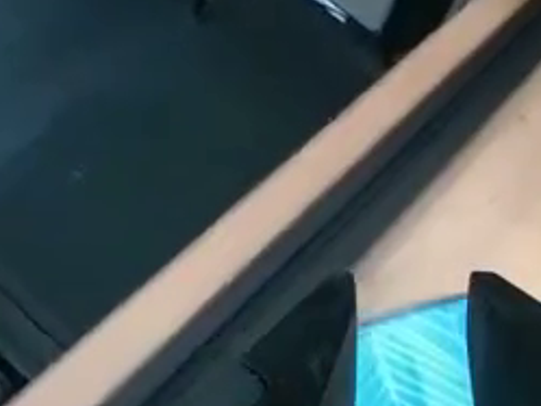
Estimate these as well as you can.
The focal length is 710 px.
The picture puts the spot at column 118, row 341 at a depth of 18.3 cm.
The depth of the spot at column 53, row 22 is 118.7 cm.
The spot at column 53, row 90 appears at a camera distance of 62.9 cm.
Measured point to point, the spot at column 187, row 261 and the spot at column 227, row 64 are 50.5 cm apart.
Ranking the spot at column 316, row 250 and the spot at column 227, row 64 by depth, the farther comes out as the spot at column 227, row 64.
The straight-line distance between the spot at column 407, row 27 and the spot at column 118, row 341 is 23.2 cm.
